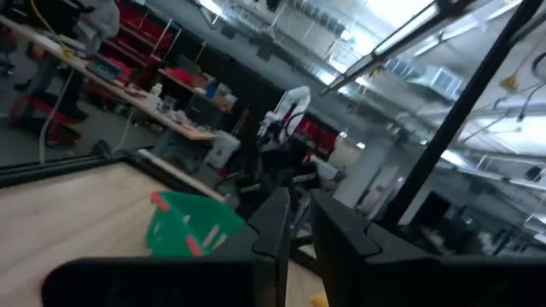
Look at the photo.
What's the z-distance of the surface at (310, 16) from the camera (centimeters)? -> approximately 385.7 cm
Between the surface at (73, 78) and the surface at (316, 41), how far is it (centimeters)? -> approximately 306.0 cm
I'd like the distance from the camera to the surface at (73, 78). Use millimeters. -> approximately 2550 mm
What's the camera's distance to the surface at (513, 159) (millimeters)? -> approximately 3865 mm
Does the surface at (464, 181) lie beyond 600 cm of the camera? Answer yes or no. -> no
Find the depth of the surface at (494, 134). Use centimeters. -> approximately 379.7 cm
